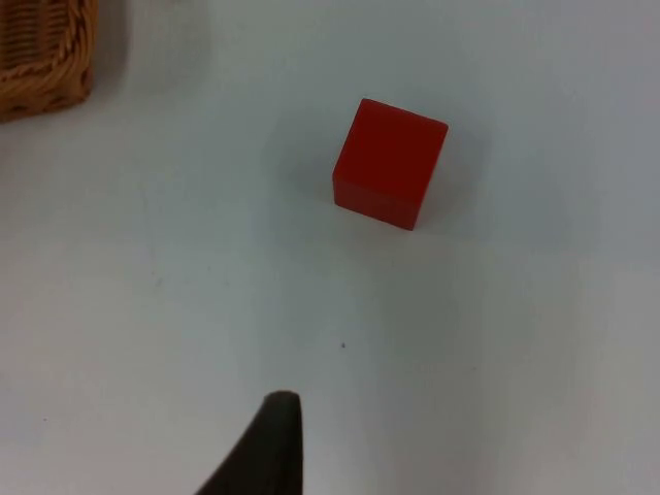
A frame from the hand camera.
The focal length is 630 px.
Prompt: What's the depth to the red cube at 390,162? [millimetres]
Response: It's 330 millimetres away.

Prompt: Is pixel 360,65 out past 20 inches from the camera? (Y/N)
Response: N

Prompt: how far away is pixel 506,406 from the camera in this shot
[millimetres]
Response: Looks like 342 millimetres.

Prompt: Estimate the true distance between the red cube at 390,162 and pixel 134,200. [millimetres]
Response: About 159 millimetres, straight-line.

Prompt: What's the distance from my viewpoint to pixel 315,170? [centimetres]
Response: Roughly 38.3 centimetres from the viewpoint.

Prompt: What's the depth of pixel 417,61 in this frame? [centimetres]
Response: It's roughly 40.1 centimetres from the lens.

